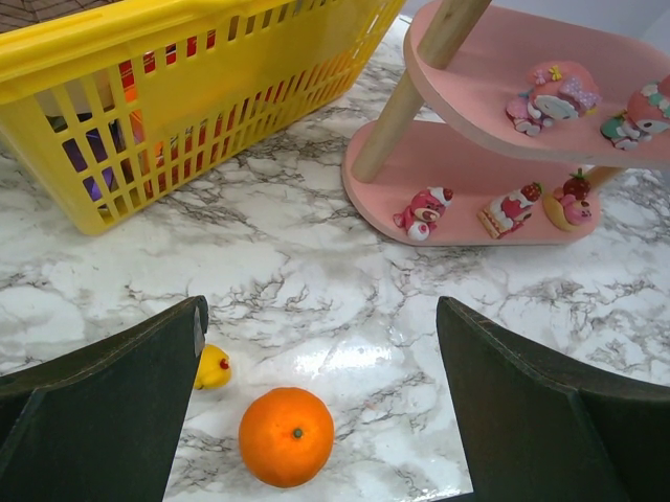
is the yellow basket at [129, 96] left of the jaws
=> yes
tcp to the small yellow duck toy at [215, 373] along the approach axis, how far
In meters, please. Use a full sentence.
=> The approach-axis offset between the TCP and the small yellow duck toy at [215, 373] is 0.053 meters.
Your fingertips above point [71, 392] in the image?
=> Yes.
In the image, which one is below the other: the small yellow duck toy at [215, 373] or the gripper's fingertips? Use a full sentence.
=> In the image, the small yellow duck toy at [215, 373] is below the gripper's fingertips.
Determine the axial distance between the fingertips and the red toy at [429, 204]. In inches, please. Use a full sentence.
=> The along-axis distance from the fingertips to the red toy at [429, 204] works out to 9.1 inches.
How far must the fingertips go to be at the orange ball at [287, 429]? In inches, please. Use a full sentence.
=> From the fingertips, the distance to the orange ball at [287, 429] comes to 7.6 inches.
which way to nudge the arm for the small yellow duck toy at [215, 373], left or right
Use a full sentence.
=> With respect to the fingers, the small yellow duck toy at [215, 373] is located on the left.
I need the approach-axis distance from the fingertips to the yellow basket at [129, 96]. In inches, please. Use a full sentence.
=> The gripper's remaining advance to be level with the yellow basket at [129, 96] is 6.3 inches.
